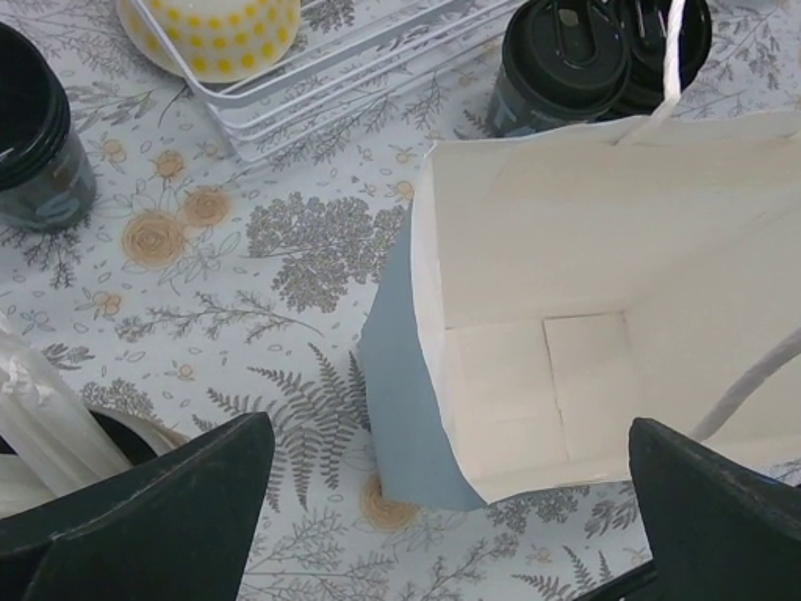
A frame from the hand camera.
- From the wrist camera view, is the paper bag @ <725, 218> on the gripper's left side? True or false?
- False
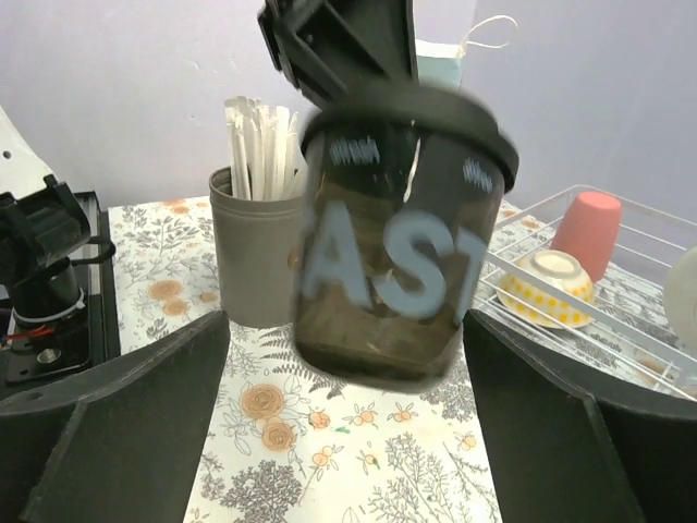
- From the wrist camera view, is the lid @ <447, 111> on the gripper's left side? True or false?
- False
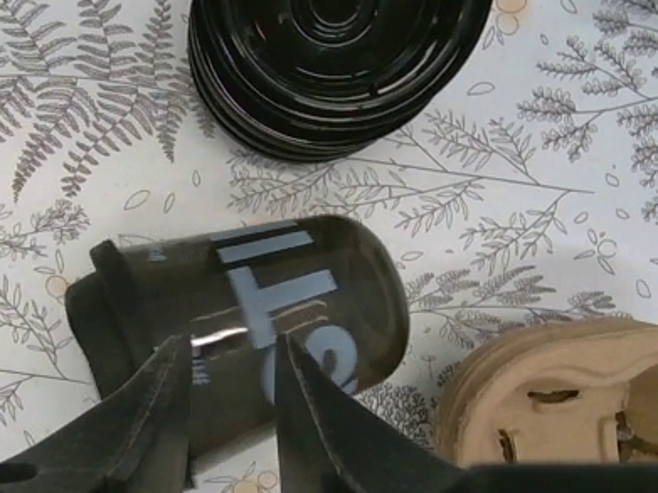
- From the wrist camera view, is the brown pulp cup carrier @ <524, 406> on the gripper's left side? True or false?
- False
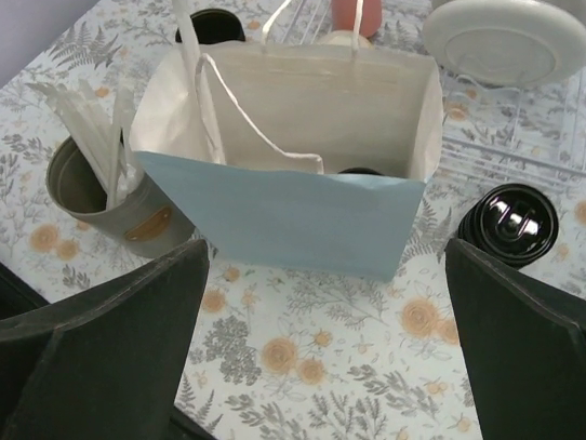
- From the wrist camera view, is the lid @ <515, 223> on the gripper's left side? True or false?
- False
